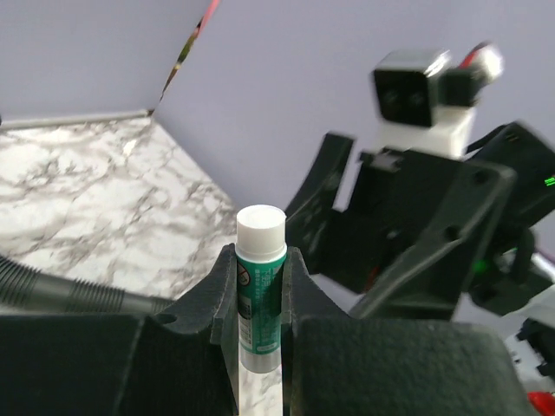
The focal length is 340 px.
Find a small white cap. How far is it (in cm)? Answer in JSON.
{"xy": [261, 223], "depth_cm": 12.0}
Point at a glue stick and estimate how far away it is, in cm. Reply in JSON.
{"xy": [261, 249], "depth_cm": 12.1}
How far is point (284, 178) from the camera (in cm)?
81.7
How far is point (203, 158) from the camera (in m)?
0.869
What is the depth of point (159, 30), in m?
0.694
